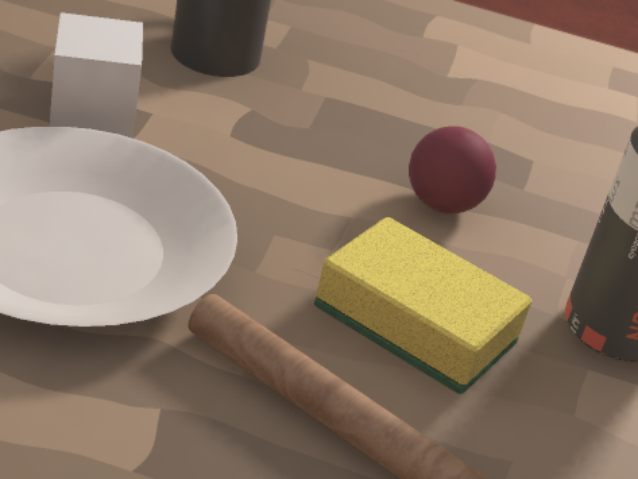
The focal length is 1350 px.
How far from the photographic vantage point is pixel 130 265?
0.777 meters

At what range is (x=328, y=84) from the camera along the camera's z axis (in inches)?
39.22

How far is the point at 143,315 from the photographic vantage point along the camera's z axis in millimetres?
714

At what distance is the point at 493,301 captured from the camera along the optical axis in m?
0.762

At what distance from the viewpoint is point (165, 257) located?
0.788 metres

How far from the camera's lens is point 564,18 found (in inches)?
113.88

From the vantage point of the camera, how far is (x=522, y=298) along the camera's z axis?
76.9 cm

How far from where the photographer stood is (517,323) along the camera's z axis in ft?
2.519

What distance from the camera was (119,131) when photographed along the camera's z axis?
2.894ft
